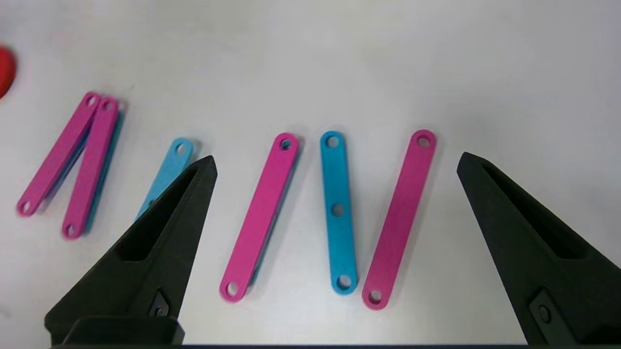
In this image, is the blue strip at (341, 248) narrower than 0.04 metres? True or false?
true
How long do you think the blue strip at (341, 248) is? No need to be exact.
~0.12 metres
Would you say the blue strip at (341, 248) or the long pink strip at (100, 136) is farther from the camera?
the long pink strip
